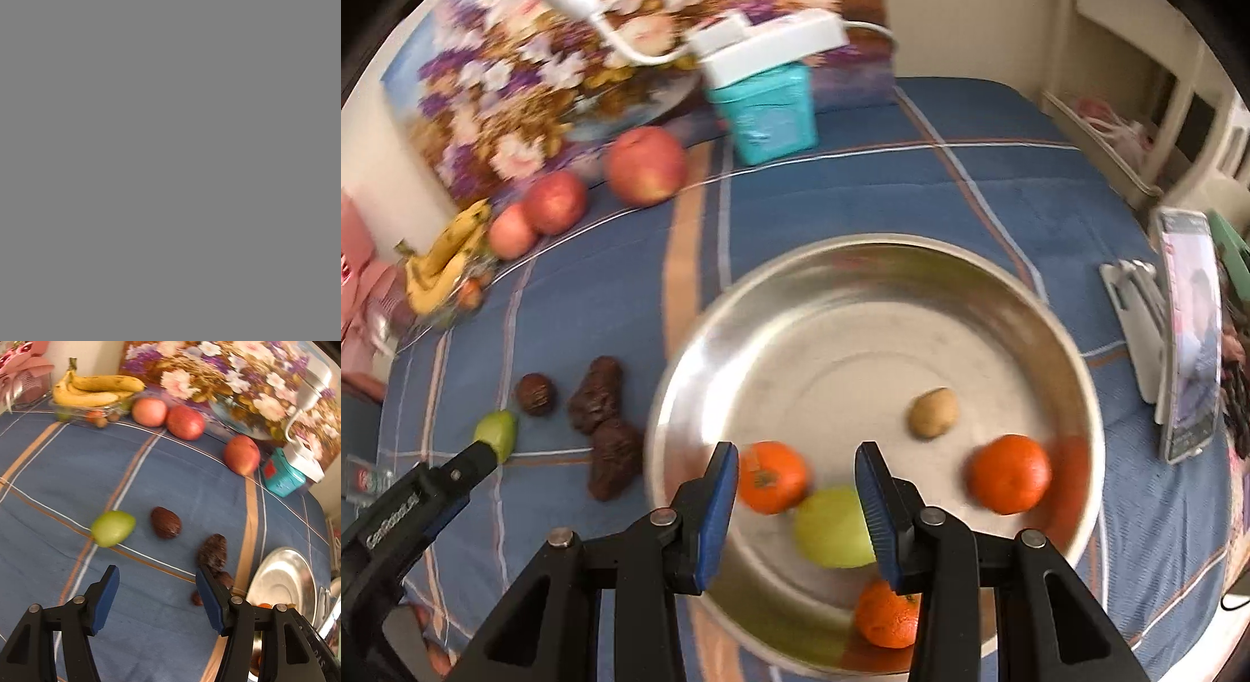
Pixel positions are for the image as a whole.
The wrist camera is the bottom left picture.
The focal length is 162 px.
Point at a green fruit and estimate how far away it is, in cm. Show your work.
Location: (113, 528)
Opposite edges: (94, 541), (130, 514)
Span in pixels = sqrt((130 - 94)**2 + (541 - 514)**2) = 45 px
Physical span ~ 5.0 cm
Depth = focal length * physical span / span in pixels = 162 * 5.0 / 45 = 18.0 cm
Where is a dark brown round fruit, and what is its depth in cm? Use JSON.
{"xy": [165, 522], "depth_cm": 18.3}
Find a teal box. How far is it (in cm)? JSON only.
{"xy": [282, 477], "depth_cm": 24.2}
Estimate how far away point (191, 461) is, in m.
0.259
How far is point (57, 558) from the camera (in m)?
0.166
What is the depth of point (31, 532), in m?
0.169
